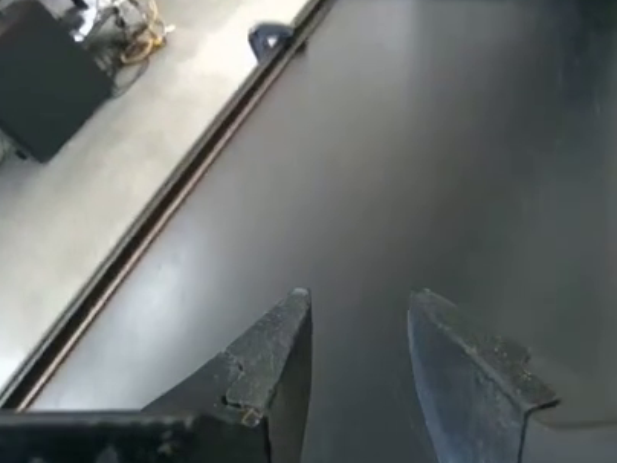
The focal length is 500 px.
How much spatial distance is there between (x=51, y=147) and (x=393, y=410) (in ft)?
8.73

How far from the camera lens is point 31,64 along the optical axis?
237.0cm

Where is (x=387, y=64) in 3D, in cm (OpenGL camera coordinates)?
(9.9, 21.0, -61.7)

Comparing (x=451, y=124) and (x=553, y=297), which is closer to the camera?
(x=553, y=297)

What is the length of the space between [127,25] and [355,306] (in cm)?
324.4

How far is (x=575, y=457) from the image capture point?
0.159 ft

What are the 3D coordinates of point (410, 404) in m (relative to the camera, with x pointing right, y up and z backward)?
(0.077, -0.130, -0.373)

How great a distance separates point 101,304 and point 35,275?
1754 mm

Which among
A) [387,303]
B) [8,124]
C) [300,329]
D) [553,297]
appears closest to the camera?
[300,329]

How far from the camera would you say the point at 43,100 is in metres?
2.46

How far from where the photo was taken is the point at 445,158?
0.49 metres

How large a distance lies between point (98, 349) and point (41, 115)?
235.2 centimetres

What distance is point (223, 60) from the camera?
2.50m

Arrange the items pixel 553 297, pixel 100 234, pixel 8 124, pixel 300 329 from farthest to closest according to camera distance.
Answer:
pixel 8 124 > pixel 100 234 > pixel 553 297 > pixel 300 329

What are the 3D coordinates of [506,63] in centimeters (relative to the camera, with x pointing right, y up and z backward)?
(21.8, 18.5, -53.6)

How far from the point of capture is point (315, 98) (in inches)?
25.02

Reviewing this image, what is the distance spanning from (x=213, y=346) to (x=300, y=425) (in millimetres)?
408

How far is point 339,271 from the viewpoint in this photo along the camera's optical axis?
46.7 centimetres

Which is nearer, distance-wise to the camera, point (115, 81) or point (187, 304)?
point (187, 304)

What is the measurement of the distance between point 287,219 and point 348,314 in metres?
0.14

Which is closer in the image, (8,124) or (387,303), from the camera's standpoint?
(387,303)

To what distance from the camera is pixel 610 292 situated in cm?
36.0

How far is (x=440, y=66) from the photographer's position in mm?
576
